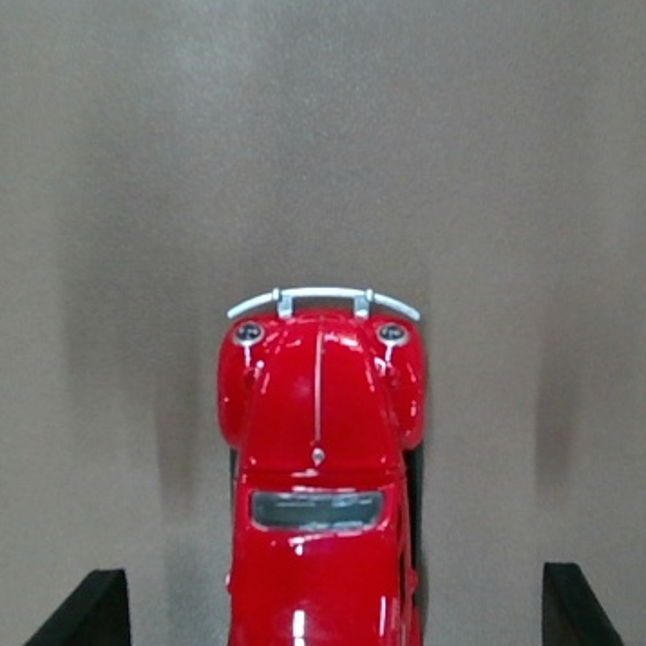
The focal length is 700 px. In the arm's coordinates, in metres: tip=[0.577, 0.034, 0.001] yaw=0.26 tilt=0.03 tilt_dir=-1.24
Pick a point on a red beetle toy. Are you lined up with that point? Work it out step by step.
Red beetle toy: pixel (321, 534)
Going straight down, the gripper lands at: (339, 580)
Error right in the image ≈ -0.002 m
Error up in the image ≈ 0.021 m
Image right, in the arm's axes = (cos(yaw), sin(yaw)) = (cos(0.26), sin(0.26)) = (0.966, 0.257)
Image up, in the arm's axes = (-sin(yaw), cos(yaw)) = (-0.257, 0.966)
Move = error right × image right + error up × image up = -0.002 × (0.966, 0.257) + 0.021 × (-0.257, 0.966) = (-0.007, 0.020) m
Goal = tip + move = (0.577, 0.034) + (-0.007, 0.020) = (0.570, 0.054) m
Length of the move = √((-0.007)² + 0.020²) = 0.021 m
Lined up (within 0.02 m)? 0.021 ≥ 0.02, so no
